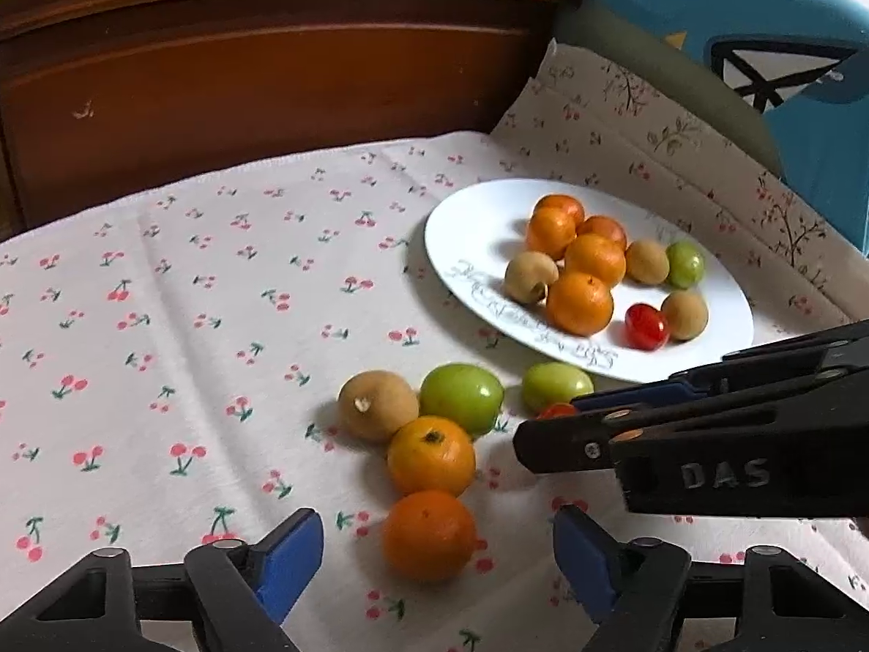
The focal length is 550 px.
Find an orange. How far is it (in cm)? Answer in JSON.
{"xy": [427, 536], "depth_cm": 16.5}
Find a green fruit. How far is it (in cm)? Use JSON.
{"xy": [463, 393], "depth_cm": 20.9}
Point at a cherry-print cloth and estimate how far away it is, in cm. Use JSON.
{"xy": [130, 373], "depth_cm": 21.7}
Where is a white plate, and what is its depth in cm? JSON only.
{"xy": [476, 228], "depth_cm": 32.8}
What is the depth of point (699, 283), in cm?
31.6
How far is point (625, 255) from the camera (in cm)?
31.6
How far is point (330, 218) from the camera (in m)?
0.324
